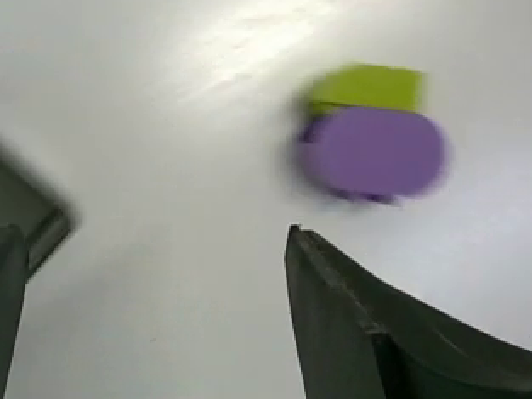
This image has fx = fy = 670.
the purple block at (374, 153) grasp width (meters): 0.040
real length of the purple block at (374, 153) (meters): 0.065
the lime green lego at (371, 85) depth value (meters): 0.299
